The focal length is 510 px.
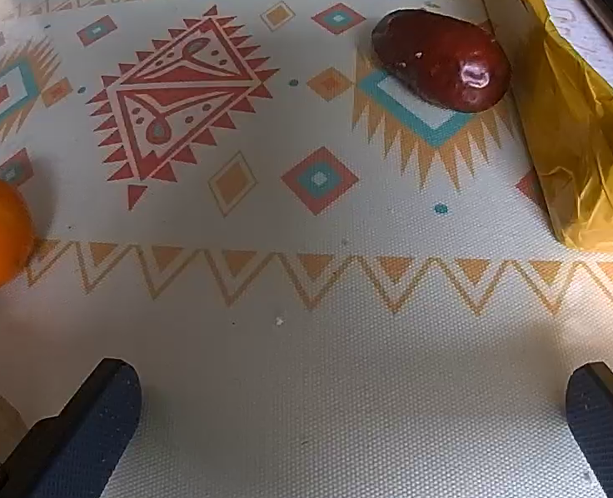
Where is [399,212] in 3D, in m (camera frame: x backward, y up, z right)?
(-0.141, 0.010, 0.026)

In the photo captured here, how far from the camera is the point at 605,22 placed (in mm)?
174

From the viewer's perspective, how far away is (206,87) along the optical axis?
0.177 m

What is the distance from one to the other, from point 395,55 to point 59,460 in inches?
5.61

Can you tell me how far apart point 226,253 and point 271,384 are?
3.9cm

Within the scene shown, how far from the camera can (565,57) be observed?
0.363ft

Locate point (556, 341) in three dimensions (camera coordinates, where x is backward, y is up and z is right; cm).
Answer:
(-11.6, -2.4, 6.2)

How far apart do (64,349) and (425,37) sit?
0.138m

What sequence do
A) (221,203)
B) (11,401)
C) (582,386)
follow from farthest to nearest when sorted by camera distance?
1. (221,203)
2. (11,401)
3. (582,386)

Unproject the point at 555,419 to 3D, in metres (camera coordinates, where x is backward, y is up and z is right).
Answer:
(-0.105, -0.041, 0.058)

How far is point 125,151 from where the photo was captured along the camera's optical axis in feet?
0.533

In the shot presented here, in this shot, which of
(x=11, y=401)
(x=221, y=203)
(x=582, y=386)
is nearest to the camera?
(x=582, y=386)

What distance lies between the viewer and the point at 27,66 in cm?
19.9

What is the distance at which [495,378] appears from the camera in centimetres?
11.3

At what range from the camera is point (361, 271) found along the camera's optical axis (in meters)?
0.132

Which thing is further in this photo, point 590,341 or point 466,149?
point 466,149

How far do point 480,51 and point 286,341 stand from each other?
101mm

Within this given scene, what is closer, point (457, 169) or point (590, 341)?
point (590, 341)

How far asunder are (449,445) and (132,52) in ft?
0.611

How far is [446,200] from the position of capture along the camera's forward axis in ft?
0.465

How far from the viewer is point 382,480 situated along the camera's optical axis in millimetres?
103

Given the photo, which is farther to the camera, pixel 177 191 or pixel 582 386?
pixel 177 191
